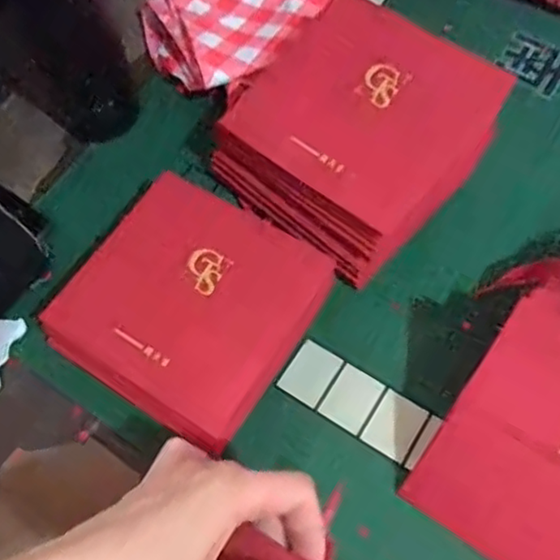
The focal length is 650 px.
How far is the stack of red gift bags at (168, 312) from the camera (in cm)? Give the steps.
Opposite edges: (251, 213), (123, 398)
True size ≈ 15.0 cm
Apparent size = √((251 - 123)² + (398 - 213)²) = 225 px
Depth = focal length · true size / apparent size = 650 · 15.0 / 225 = 43.3 cm
